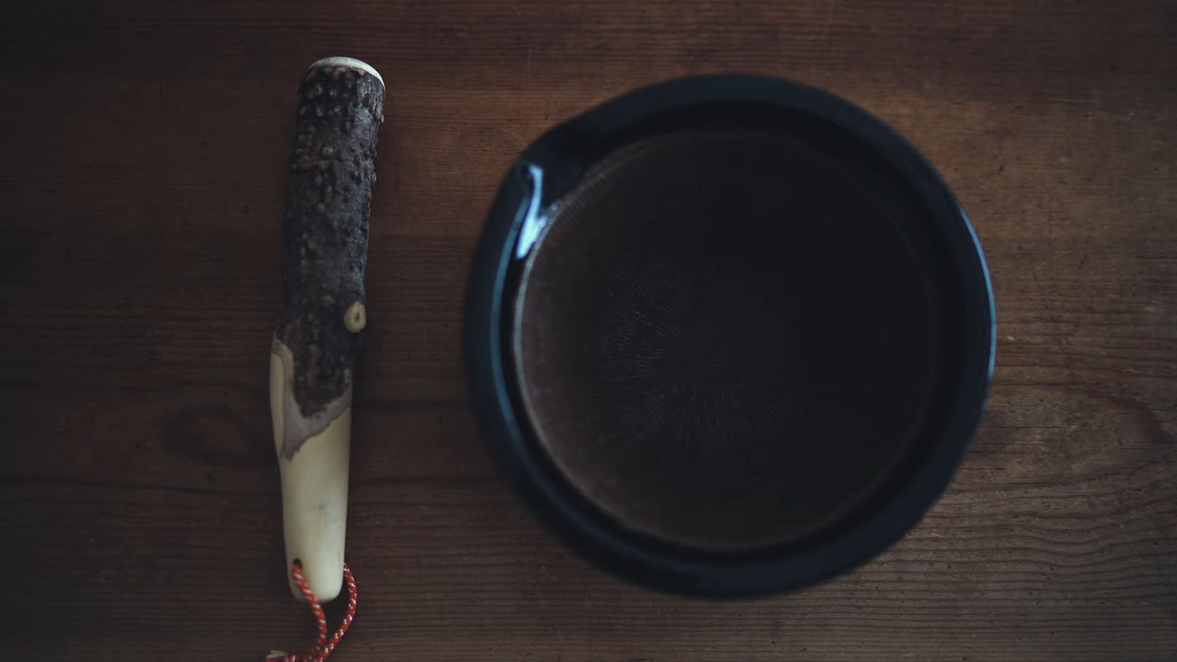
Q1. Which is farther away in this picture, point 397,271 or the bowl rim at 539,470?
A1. Point 397,271.

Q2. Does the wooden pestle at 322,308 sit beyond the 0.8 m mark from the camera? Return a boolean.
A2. False

